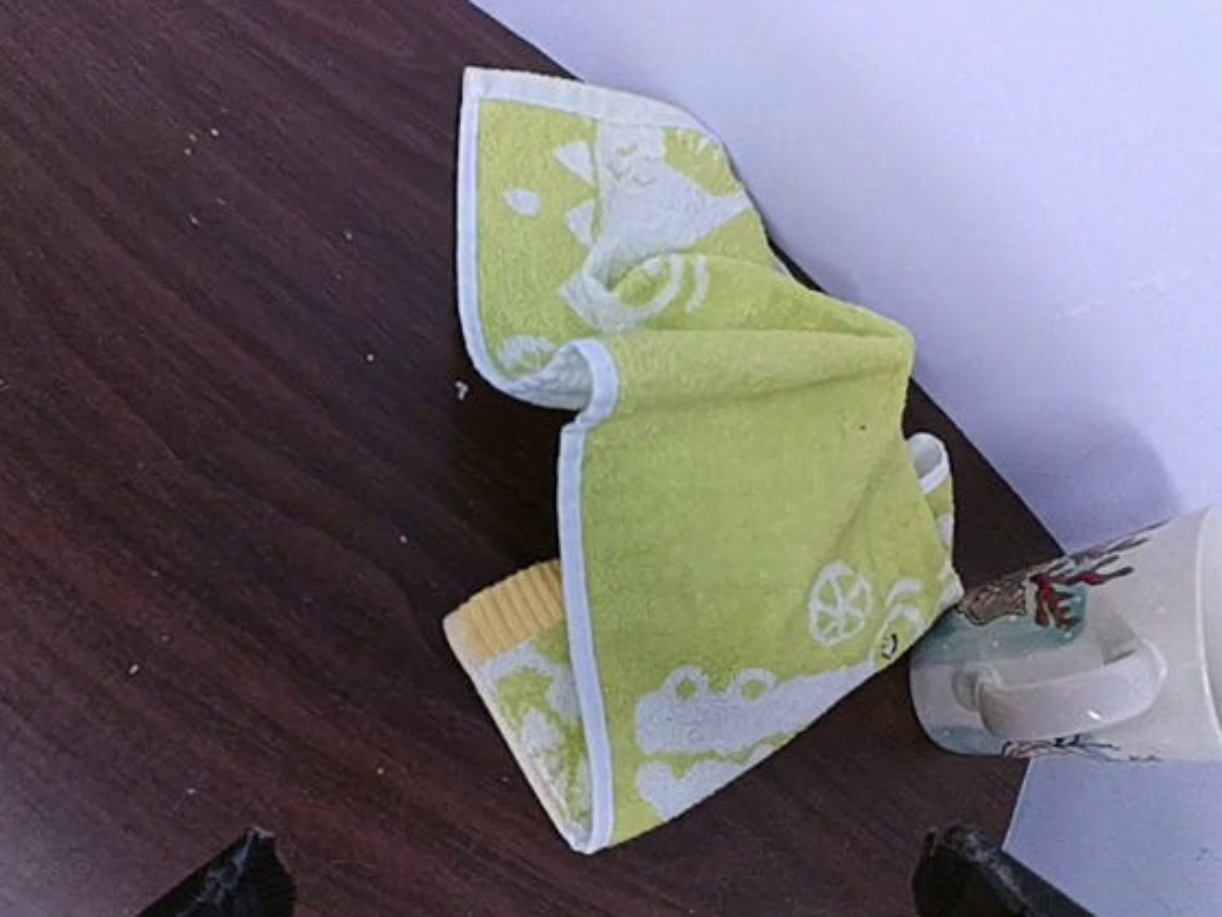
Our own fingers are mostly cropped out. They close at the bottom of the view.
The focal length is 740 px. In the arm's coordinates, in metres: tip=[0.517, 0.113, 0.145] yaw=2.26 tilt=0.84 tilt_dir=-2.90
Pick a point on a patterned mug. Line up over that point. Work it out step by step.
Patterned mug: at (1168, 658)
Where the gripper would land: (420, 801)
Gap right in the image: about 0.194 m
Gap up in the image: about 0.027 m
Image right, in the arm's axes = (cos(yaw), sin(yaw)) = (cos(2.26), sin(2.26)) = (-0.636, 0.772)
Image up, in the arm's axes = (-sin(yaw), cos(yaw)) = (-0.772, -0.636)
Move = gap right * image right + gap up * image up = 0.194 * (-0.636, 0.772) + 0.027 * (-0.772, -0.636) = (-0.144, 0.133) m
New position = tip + move = (0.517, 0.113) + (-0.144, 0.133) = (0.373, 0.246) m
Length of the move = sqrt((-0.144)^2 + 0.133^2) = 0.196 m
Lined up before the move (within 0.02 m)? 0.196 >= 0.02, so no
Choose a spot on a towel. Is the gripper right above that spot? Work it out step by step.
Towel: at (756, 527)
Where the gripper would land: (420, 801)
Gap right in the image: about 0.090 m
Gap up in the image: about 0.081 m
Image right, in the arm's axes = (cos(yaw), sin(yaw)) = (cos(2.26), sin(2.26)) = (-0.636, 0.772)
Image up, in the arm's axes = (-sin(yaw), cos(yaw)) = (-0.772, -0.636)
Move = gap right * image right + gap up * image up = 0.090 * (-0.636, 0.772) + 0.081 * (-0.772, -0.636) = (-0.120, 0.018) m
New position = tip + move = (0.517, 0.113) + (-0.120, 0.018) = (0.397, 0.131) m
Length of the move = sqrt((-0.120)^2 + 0.018^2) = 0.121 m
Lined up (within 0.02 m)? 0.121 >= 0.02, so no
